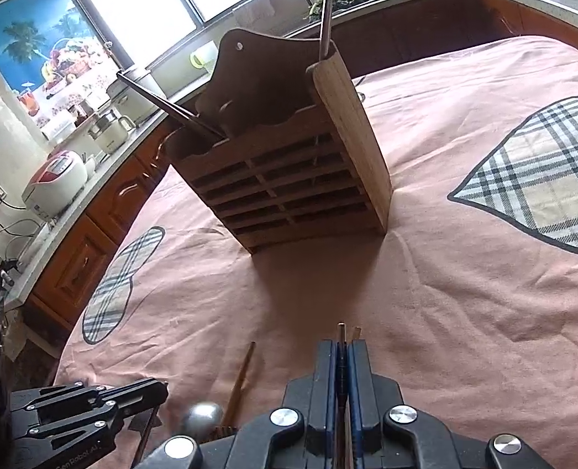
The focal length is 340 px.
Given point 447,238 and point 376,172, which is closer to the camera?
point 447,238

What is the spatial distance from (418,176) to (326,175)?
9.9 cm

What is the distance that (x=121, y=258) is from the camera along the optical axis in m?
0.51

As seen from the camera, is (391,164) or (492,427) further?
(391,164)

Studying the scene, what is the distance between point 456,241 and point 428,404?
114mm

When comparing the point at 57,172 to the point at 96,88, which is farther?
the point at 96,88

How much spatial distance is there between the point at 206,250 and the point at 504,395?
1.070ft

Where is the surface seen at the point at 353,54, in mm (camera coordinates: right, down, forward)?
(228, -708, 1177)

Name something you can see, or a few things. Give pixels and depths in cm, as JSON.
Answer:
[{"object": "rice cooker", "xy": [56, 178], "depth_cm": 112.0}]

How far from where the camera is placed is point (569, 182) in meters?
0.18

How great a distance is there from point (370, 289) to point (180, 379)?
6.79 inches

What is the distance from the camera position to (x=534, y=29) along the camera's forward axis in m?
0.51

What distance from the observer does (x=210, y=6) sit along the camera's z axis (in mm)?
1790

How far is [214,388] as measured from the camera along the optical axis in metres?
0.23

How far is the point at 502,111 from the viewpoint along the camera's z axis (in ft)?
0.94

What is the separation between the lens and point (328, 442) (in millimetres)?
68

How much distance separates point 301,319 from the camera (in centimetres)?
23.7

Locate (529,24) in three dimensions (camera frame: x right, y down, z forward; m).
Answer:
(0.522, -0.508, 0.524)
